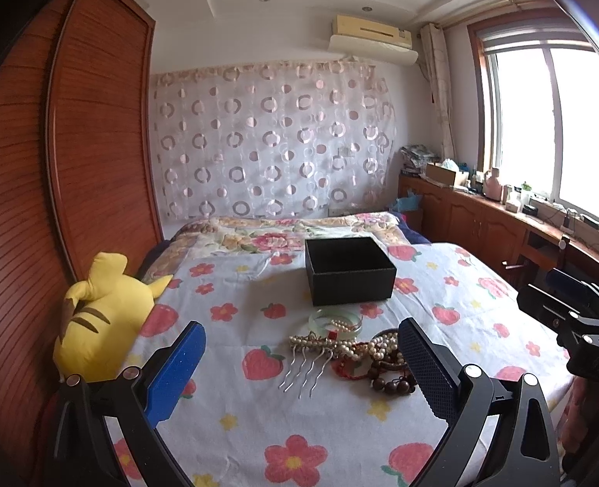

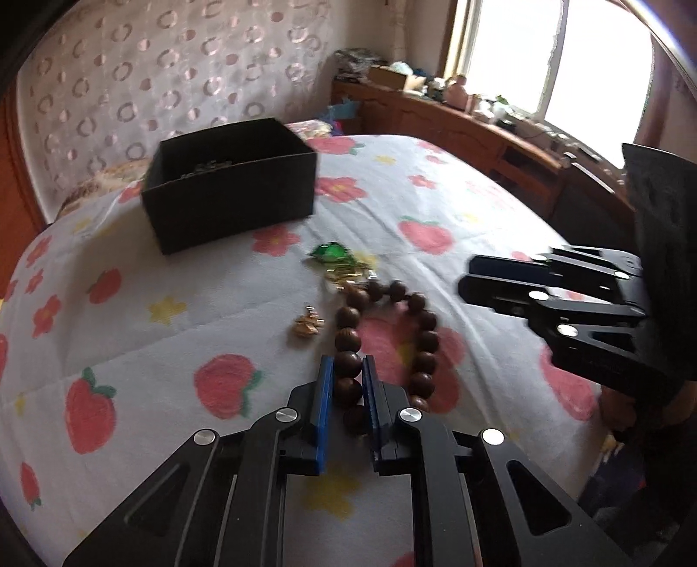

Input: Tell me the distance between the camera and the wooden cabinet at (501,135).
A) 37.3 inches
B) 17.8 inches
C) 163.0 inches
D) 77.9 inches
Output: A) 37.3 inches
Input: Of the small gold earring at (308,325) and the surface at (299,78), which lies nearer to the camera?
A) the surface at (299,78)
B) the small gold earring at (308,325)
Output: B) the small gold earring at (308,325)
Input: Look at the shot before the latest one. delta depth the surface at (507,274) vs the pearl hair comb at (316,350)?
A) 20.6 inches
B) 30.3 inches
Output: A) 20.6 inches
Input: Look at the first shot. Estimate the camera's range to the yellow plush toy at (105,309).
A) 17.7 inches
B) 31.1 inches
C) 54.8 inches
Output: A) 17.7 inches
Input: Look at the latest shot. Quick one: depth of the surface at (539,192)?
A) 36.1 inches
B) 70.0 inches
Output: A) 36.1 inches
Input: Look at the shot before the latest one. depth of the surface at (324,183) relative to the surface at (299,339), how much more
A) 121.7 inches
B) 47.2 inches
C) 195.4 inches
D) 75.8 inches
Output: D) 75.8 inches
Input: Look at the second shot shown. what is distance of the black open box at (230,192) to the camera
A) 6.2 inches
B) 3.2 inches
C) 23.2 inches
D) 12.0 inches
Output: A) 6.2 inches
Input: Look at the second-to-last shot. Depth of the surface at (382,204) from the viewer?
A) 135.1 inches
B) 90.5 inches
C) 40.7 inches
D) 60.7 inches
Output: B) 90.5 inches
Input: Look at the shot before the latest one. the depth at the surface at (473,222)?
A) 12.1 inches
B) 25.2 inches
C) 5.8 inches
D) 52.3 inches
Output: D) 52.3 inches
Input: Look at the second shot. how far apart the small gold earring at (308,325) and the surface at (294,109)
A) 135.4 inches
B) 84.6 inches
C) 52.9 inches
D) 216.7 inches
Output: B) 84.6 inches
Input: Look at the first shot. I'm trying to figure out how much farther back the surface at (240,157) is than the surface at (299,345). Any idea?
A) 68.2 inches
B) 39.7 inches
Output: A) 68.2 inches
